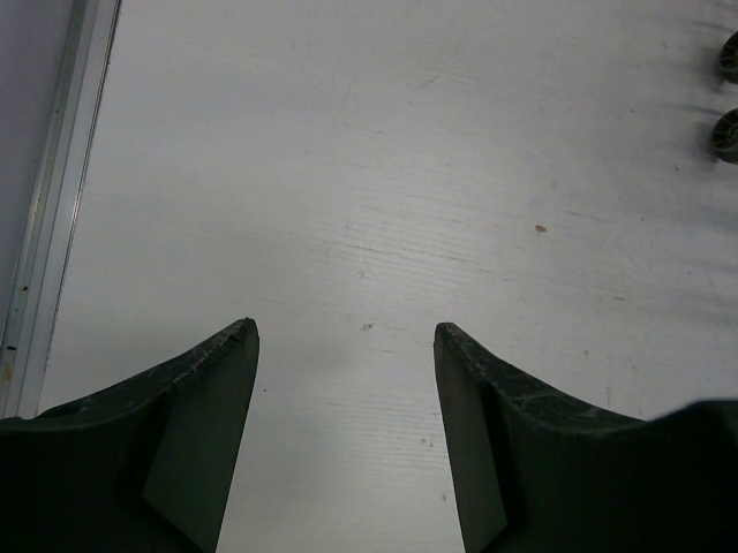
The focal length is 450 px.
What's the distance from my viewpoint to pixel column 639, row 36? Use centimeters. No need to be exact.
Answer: 29 cm
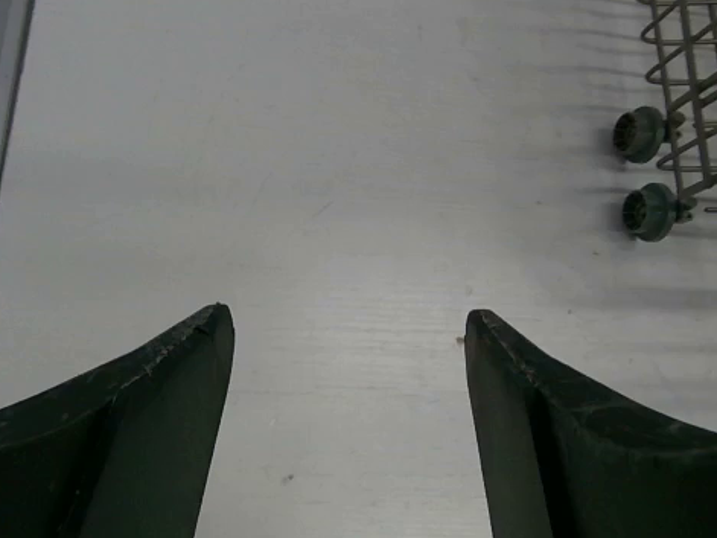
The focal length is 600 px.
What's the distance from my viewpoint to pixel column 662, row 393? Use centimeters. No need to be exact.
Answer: 36 cm
